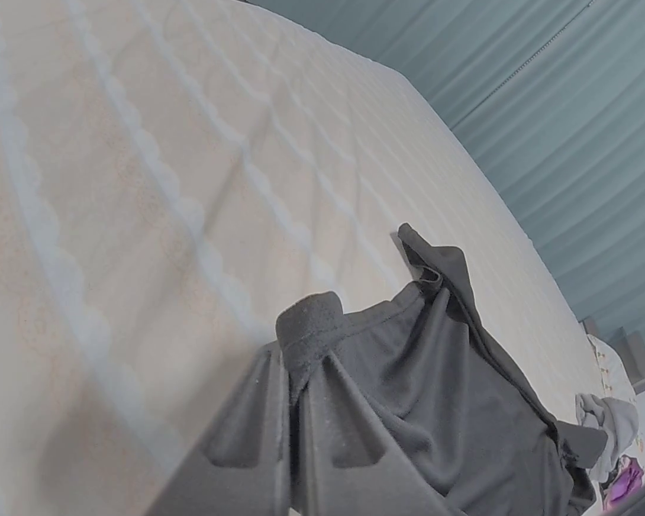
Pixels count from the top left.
**Question:** camera to the surface at x=160, y=333 longer than camera to the surface at x=244, y=136?
a) Yes
b) No
**Answer:** b

**Question:** Which of the surface at x=310, y=238 and the surface at x=191, y=320 is the camera farther from?
a) the surface at x=191, y=320
b) the surface at x=310, y=238
**Answer:** b

**Question:** Measured from the camera, is the surface at x=161, y=409 farther than the surface at x=241, y=286?
a) Yes
b) No
**Answer:** b

**Question:** Need depth of the surface at x=318, y=205 from the camera.
a) 158.7 cm
b) 86.8 cm
c) 25.9 cm
d) 47.4 cm
**Answer:** c

